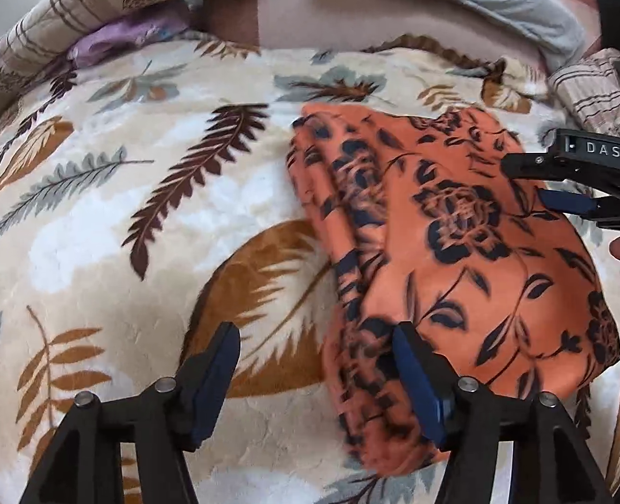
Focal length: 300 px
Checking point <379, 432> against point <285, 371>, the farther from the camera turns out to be point <285, 371>.
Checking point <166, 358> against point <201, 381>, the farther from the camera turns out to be point <166, 358>.
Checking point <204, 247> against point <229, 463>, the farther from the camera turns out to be point <204, 247>.
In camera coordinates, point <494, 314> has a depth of 13.0 centimetres.
